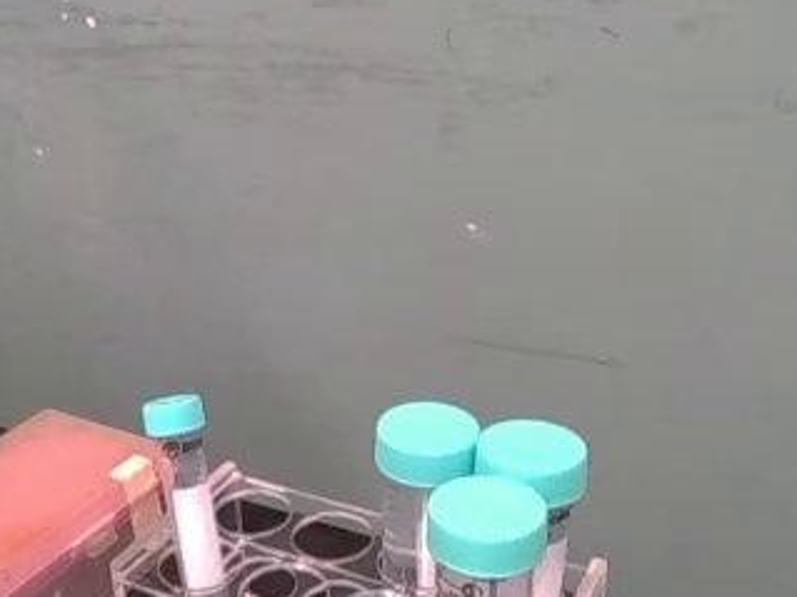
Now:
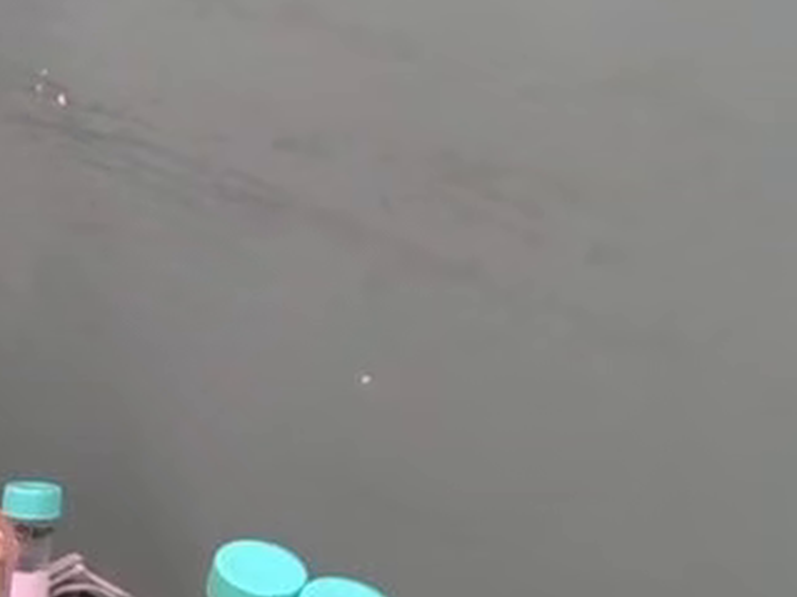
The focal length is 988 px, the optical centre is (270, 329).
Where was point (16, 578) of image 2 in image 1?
[177, 496]
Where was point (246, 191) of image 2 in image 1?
[301, 63]
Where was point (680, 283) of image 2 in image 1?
[795, 34]
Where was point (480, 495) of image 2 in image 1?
[619, 316]
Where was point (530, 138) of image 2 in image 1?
out of view
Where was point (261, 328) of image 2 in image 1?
[350, 201]
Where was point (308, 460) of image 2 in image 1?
[431, 323]
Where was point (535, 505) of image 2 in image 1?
[681, 312]
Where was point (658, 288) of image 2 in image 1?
[770, 47]
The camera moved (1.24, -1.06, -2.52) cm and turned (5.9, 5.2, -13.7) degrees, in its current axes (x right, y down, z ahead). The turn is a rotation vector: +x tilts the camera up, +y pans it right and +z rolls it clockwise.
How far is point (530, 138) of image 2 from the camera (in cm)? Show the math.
In image 1: out of view, so can't triangulate
Estimated depth ~ 63.0 cm
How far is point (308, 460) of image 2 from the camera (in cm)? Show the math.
In image 1: (431, 323)
Lens distortion: small
With the camera's turn undone = (431, 323) rotated by (-5.9, -5.2, 13.7) degrees = (326, 451)
Shift in x = 326 - 308 = 18 px
Pixels from centre = 326 - 270 = 56 px
Depth = (focal length * move right - pixels from centre * move ahead) / shift = (988 * 1.24 - 56 * (-2.52)) / 18 = (1225.12 - (-141.12)) / 18 = 1366.24 / 18 = 75.9 cm
